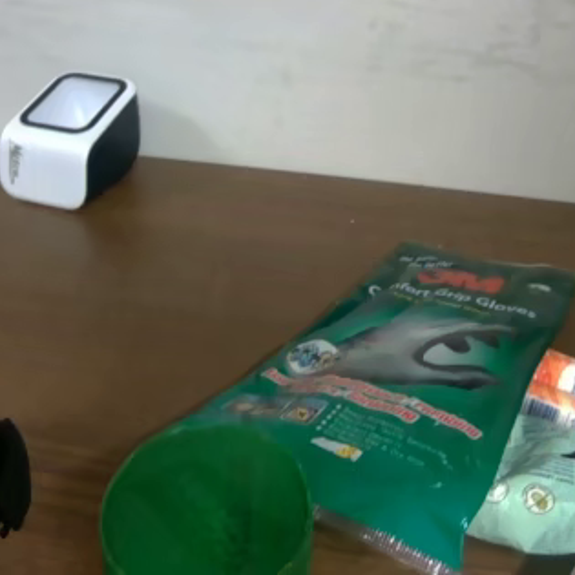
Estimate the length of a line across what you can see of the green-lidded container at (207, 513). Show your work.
Actual size ≈ 6.3 cm
Opposite edges: (104, 500), (309, 500)
Size in the image = 309 - 104 = 205 px
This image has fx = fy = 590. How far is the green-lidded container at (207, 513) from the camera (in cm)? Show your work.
Distance = focal length * actual size / size in the image = 590 * 6.3 / 205 = 18.1 cm
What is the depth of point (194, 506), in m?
0.186
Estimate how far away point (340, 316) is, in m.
0.379
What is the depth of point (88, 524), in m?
0.265
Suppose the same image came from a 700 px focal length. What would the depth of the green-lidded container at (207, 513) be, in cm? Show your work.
Distance = focal length * actual size / size in the image = 700 * 6.3 / 205 = 21.5 cm
